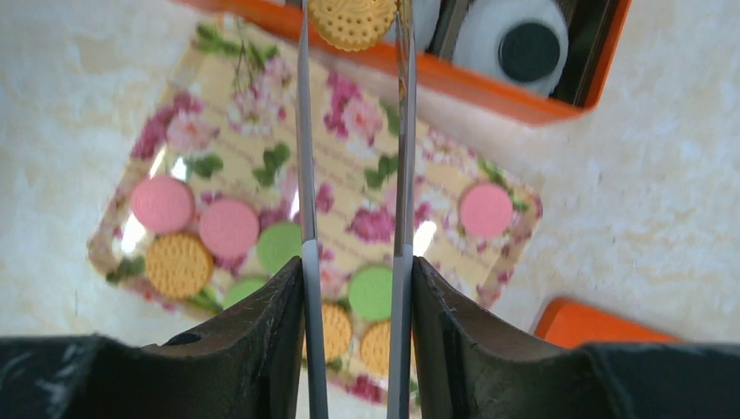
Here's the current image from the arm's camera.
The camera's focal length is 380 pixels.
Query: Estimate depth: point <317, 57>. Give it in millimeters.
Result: approx. 290 mm
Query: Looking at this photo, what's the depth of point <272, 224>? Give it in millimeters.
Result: approx. 293 mm
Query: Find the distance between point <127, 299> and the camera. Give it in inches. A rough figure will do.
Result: approx. 12 in
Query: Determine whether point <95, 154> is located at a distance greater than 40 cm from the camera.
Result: no
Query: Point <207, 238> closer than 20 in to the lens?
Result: yes
